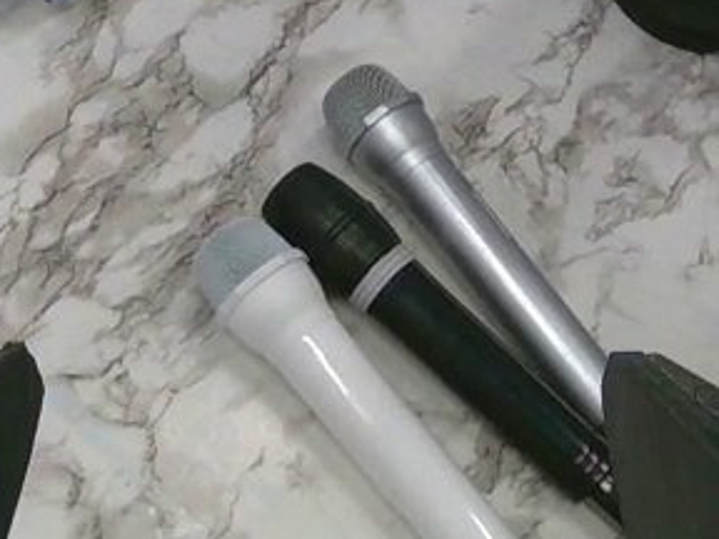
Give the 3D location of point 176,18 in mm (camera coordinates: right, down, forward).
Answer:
(-102, -139, 540)

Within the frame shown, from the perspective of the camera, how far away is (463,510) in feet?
1.333

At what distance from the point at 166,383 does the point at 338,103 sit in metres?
0.164

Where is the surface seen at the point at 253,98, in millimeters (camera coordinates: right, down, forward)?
(-57, -92, 526)

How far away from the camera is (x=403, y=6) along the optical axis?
1.910 ft

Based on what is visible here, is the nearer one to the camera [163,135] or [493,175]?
[163,135]

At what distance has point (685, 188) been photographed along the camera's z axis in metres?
0.562

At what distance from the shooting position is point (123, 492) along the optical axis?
413mm

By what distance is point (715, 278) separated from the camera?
53.5cm

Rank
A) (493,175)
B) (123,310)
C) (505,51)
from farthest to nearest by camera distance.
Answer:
(505,51) > (493,175) > (123,310)

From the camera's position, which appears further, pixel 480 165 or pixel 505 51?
pixel 505 51

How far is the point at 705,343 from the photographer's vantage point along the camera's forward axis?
0.513 metres

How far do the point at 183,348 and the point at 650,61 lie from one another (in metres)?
0.347

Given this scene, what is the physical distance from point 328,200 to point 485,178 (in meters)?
0.116

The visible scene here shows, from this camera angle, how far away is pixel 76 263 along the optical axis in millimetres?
458

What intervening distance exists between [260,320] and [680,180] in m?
0.278

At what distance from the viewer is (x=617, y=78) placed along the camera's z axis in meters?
0.592

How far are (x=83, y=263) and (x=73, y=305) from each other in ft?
0.073

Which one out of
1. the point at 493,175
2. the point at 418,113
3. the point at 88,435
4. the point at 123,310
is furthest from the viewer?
the point at 493,175

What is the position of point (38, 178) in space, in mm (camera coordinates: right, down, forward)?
(-156, -44, 474)

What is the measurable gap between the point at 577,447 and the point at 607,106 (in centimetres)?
23.2

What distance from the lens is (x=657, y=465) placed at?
12.3cm

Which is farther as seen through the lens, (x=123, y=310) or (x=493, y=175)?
(x=493, y=175)
